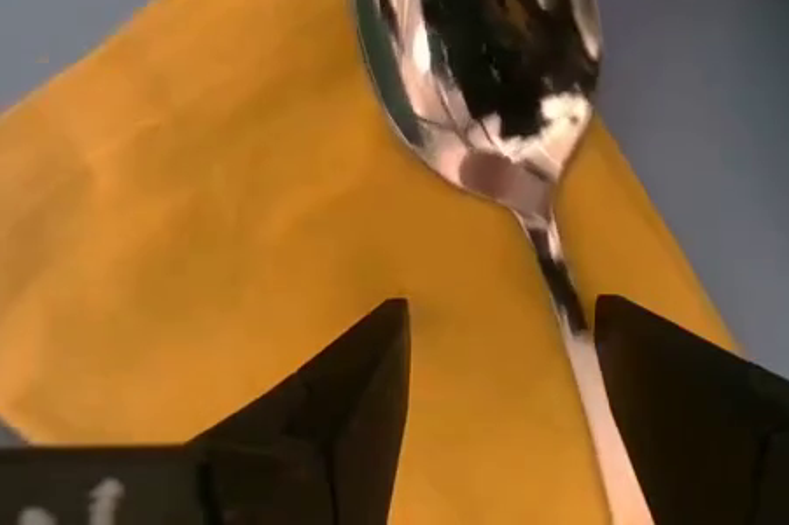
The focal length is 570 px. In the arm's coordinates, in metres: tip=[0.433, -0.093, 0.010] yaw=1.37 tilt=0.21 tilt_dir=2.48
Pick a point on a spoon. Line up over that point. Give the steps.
Spoon: at (476, 35)
Spot straight below the gripper: (493, 308)
Error right in the picture ≈ -0.005 m
Error up in the picture ≈ 0.052 m
Picture right, in the arm's axes = (cos(yaw), sin(yaw)) = (cos(1.37), sin(1.37)) = (0.199, 0.980)
Picture up, in the arm's axes = (-sin(yaw), cos(yaw)) = (-0.980, 0.199)
Move = error right × picture right + error up × picture up = -0.005 × (0.199, 0.980) + 0.052 × (-0.980, 0.199) = (-0.052, 0.005) m
Goal = tip + move = (0.433, -0.093) + (-0.052, 0.005) = (0.381, -0.088) m
Length of the move = √((-0.052)² + 0.005²) = 0.052 m
Lined up to begin with (within 0.02 m)? 0.052 ≥ 0.02, so no
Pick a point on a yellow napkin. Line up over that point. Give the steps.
Yellow napkin: at (198, 193)
Spot straight below the gripper: (493, 308)
Error right in the picture ≈ -0.057 m
Error up in the picture ≈ 0.024 m
Picture right, in the arm's axes = (cos(yaw), sin(yaw)) = (cos(1.37), sin(1.37)) = (0.199, 0.980)
Picture up, in the arm's axes = (-sin(yaw), cos(yaw)) = (-0.980, 0.199)
Move = error right × picture right + error up × picture up = -0.057 × (0.199, 0.980) + 0.024 × (-0.980, 0.199) = (-0.035, -0.051) m
Goal = tip + move = (0.433, -0.093) + (-0.035, -0.051) = (0.398, -0.144) m
Length of the move = √((-0.035)² + (-0.051)²) = 0.062 m
Lined up to begin with (within 0.02 m)? 0.062 ≥ 0.02, so no
